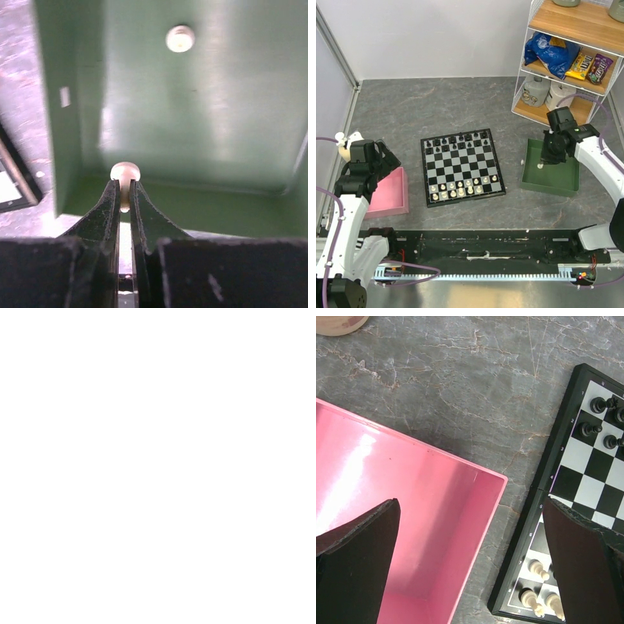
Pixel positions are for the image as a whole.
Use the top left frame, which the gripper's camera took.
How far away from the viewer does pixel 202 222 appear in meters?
0.224

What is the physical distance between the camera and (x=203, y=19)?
0.643 feet

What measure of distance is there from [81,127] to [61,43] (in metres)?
0.082

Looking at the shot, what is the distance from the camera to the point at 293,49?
20.1 cm

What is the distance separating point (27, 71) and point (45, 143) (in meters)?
0.068

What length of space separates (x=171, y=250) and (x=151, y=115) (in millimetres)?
206

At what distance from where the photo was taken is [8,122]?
9.83 inches

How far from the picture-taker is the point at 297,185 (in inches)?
9.58

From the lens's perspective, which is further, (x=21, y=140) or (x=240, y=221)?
(x=21, y=140)

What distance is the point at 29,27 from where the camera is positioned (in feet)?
0.684

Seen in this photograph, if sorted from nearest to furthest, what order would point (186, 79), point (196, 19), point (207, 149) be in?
point (196, 19) → point (186, 79) → point (207, 149)

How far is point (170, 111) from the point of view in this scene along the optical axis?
0.757 feet

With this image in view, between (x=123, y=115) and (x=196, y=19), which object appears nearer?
(x=196, y=19)

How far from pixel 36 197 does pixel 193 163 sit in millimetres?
163

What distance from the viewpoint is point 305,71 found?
208 millimetres

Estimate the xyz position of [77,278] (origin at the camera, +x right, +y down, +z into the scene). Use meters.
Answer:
(-0.009, 0.015, 0.032)

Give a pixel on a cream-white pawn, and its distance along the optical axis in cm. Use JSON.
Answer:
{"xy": [124, 173], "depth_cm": 15.5}

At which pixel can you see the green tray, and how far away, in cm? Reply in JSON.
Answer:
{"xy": [242, 109], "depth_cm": 22.5}

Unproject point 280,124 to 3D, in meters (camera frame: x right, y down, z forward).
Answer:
(0.099, -0.024, 0.228)
